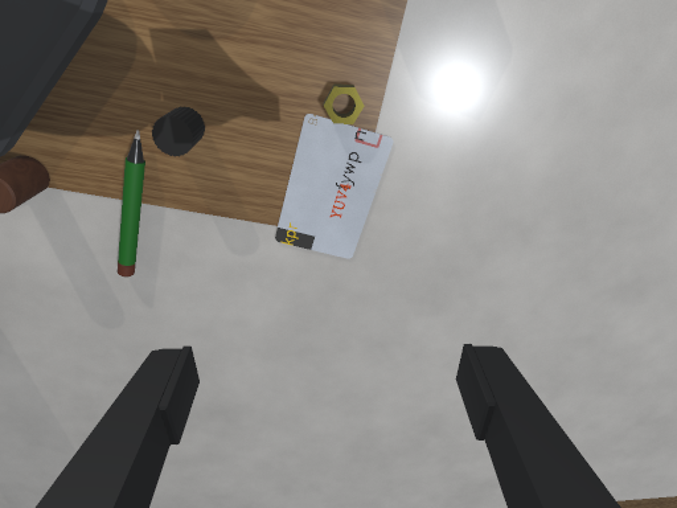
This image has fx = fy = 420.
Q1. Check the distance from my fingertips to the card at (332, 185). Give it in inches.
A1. Approximately 6.9 in

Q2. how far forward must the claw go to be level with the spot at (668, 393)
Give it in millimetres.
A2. Approximately 170 mm

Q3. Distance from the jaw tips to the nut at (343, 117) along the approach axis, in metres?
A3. Approximately 0.167 m

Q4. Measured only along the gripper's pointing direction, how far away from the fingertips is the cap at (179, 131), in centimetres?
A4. Approximately 14.9 cm

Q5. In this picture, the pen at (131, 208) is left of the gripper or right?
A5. Left

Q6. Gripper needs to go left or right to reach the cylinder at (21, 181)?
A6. Left

